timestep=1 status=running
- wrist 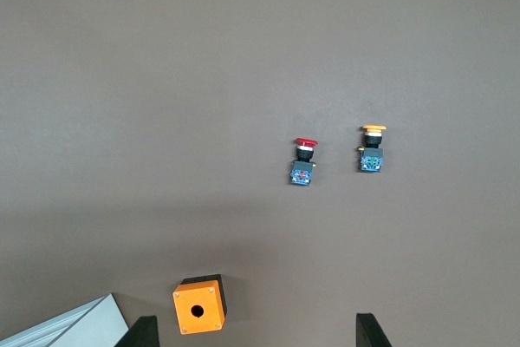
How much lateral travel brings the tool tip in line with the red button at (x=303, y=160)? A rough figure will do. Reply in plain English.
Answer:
56 millimetres to the right or so.
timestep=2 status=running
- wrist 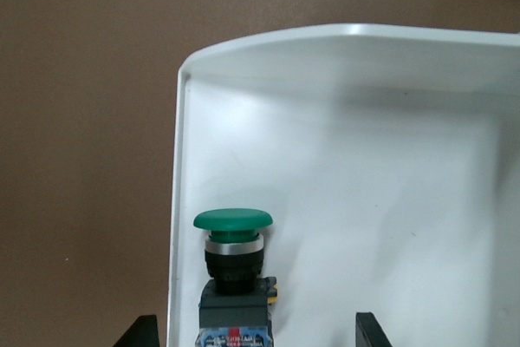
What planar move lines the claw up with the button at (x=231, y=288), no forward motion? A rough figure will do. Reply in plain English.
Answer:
Adjust 16 millimetres to the left and 5 millimetres up.
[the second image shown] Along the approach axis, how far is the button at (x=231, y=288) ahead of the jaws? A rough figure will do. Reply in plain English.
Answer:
28 millimetres ahead.
